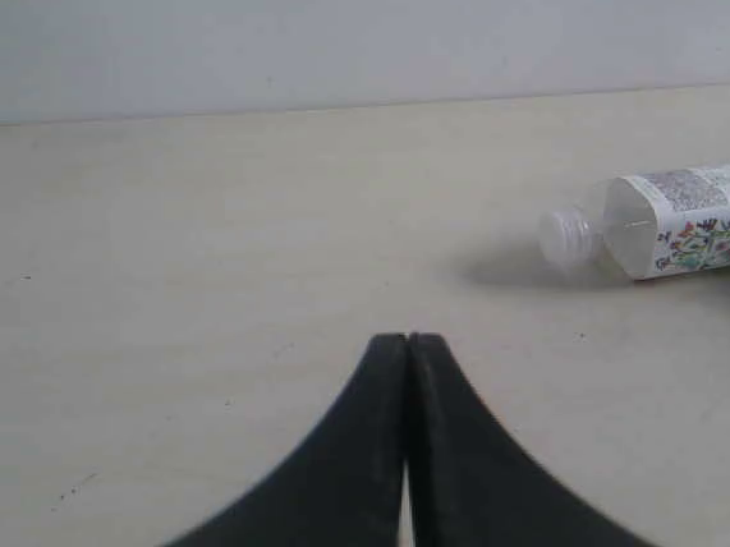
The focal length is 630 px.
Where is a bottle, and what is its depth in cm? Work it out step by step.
Location: (678, 221)
Edge pixels: (674, 171), (698, 270)
Apparent size = √((698 - 674)² + (270 - 171)²) = 102 px
True size ≈ 6.4 cm
Distance from the camera = focal length · true size / apparent size = 630 · 6.4 / 102 = 39.5 cm
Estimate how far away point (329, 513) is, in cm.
6.3
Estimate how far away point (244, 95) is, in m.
0.644
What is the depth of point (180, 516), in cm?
28.1
